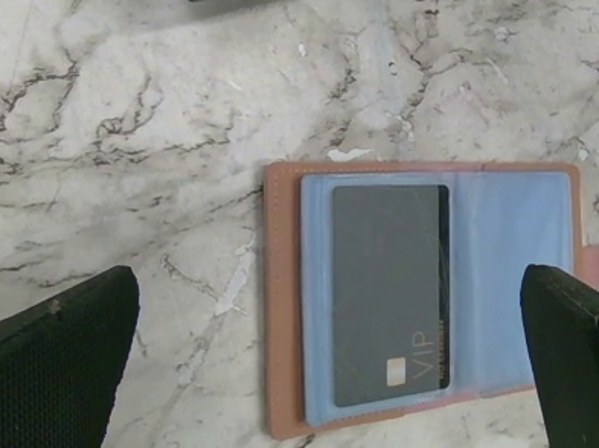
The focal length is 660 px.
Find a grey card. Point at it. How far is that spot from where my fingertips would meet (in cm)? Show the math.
Where the fingertips would meet: at (329, 279), depth ≈ 14.9 cm
Grey card: at (390, 293), depth ≈ 26.4 cm
Ahead = object depth - fingertip depth = 26.4 - 14.9 = 11.5 cm
Right of the fingertips ≈ 1.9 cm
Down from the fingertips ≈ 2.0 cm
Distance = √(ahead² + right² + down²) = √(11.5² + 1.9² + 2.0²) = 11.8 cm
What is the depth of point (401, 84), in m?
0.28
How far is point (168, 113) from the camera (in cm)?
23.2
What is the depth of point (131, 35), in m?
0.23
